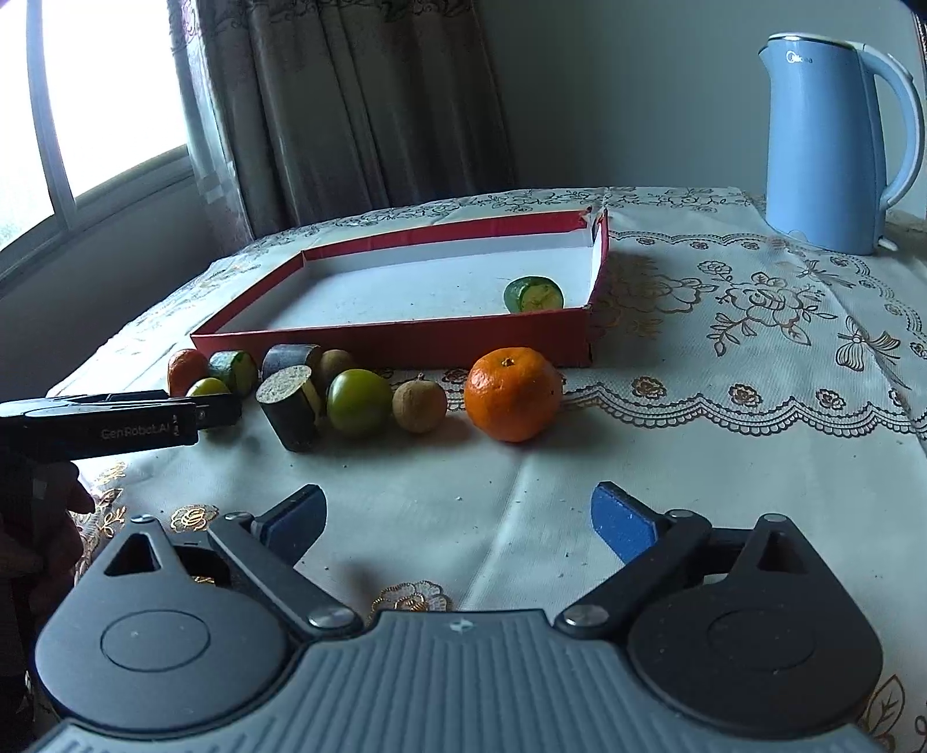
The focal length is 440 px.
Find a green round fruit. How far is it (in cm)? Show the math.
Pixel: (358, 393)
Edge pixels: (359, 369), (359, 436)
Apparent size = 436 - 369 = 67 px
Physical size: about 3.3 cm
Distance from the camera = focal length * physical size / apparent size = 440 * 3.3 / 67 = 21.7 cm
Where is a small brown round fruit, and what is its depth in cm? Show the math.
Pixel: (420, 401)
Edge pixels: (405, 428), (433, 381)
Apparent size = sqrt((433 - 405)^2 + (428 - 381)^2) = 55 px
Physical size: about 2.6 cm
Distance from the camera = focal length * physical size / apparent size = 440 * 2.6 / 55 = 20.8 cm
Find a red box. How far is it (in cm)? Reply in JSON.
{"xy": [352, 296], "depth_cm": 37.4}
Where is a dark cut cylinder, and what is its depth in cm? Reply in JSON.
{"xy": [288, 398], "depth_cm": 20.3}
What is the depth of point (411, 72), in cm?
98.2
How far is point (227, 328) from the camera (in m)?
0.351
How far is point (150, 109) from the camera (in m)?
0.699
